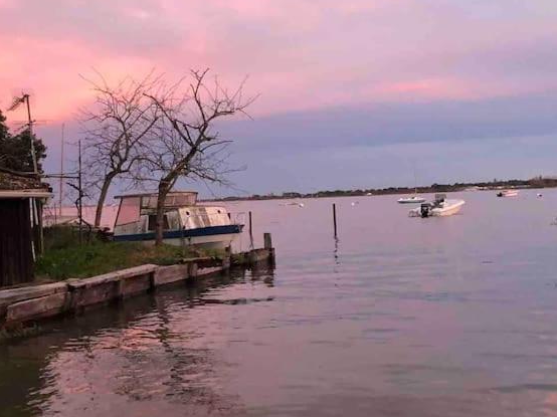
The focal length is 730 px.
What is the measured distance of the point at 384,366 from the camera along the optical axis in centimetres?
1180

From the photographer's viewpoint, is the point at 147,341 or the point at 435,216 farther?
the point at 435,216

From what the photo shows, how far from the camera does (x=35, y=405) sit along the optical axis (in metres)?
9.53

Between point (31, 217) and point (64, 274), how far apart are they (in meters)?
2.03

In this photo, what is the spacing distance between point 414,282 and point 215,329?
1023cm

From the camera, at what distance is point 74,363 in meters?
12.4

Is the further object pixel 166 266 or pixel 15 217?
pixel 166 266

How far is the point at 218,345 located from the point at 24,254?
6.24 meters

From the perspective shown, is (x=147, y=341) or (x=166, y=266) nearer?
(x=147, y=341)

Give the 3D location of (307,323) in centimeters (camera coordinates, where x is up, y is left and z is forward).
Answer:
(-260, -64, 1668)

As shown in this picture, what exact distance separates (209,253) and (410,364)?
1849cm

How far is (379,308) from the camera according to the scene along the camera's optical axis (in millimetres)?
18642

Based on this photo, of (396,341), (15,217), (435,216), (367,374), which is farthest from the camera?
(435,216)

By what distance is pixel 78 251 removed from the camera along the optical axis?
906 inches

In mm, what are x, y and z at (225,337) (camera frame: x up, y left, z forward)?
(-2652, 1090, 15000)

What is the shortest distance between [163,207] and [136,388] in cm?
1987

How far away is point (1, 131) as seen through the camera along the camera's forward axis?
3635 centimetres

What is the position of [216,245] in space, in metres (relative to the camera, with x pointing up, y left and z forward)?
(-1.74, 2.89, 33.98)

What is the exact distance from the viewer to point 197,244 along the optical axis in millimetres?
33214

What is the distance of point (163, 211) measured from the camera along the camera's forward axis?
30506 mm

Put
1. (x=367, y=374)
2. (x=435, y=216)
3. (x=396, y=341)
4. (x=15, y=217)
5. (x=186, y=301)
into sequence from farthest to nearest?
(x=435, y=216), (x=186, y=301), (x=15, y=217), (x=396, y=341), (x=367, y=374)

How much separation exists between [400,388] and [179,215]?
23558 millimetres

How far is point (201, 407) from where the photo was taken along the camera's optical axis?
9478 millimetres
